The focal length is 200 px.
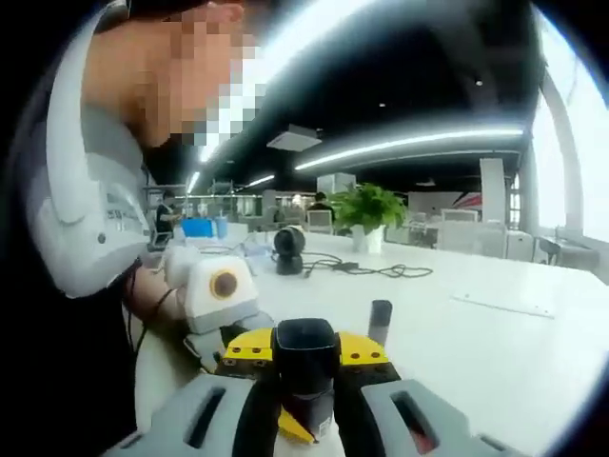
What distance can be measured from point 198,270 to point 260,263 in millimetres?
571

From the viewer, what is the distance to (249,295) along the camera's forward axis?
0.204 meters

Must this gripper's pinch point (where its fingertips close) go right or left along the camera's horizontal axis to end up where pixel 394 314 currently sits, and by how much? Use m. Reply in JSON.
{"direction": "right", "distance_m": 0.139}

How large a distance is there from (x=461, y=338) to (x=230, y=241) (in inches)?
49.60

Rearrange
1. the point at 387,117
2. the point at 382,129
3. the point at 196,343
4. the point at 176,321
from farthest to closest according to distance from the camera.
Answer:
the point at 382,129, the point at 387,117, the point at 176,321, the point at 196,343

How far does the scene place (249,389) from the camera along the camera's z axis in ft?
0.173

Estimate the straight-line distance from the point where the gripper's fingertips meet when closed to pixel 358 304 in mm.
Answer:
288

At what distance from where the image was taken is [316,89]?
2327 mm

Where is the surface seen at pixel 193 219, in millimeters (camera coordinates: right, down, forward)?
(-850, -116, 1244)

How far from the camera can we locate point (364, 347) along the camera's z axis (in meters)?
0.084

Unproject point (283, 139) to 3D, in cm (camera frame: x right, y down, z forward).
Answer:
(-63.0, -196.4, 375.7)

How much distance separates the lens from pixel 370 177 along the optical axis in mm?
5047

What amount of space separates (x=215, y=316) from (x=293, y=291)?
0.304 m

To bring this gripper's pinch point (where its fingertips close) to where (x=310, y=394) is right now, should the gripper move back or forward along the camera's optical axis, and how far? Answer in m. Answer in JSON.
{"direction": "back", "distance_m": 0.037}

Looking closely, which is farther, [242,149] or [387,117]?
[242,149]

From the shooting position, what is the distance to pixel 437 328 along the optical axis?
265 mm

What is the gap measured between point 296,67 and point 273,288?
256.7cm

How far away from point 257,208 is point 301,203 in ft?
4.103

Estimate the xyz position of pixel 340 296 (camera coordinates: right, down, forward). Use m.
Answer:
(0.058, 0.135, 0.434)

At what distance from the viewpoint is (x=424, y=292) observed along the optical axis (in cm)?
41.9

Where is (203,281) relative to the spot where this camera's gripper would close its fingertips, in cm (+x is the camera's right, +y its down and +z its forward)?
(-11.2, -1.4, 3.3)

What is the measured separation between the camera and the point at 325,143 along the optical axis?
416.7cm

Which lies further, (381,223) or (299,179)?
(299,179)

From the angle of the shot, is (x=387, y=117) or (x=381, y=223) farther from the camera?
(x=387, y=117)

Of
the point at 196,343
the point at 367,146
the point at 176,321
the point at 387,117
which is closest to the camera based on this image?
the point at 196,343

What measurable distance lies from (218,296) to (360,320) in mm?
250

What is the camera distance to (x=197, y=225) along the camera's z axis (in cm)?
125.6
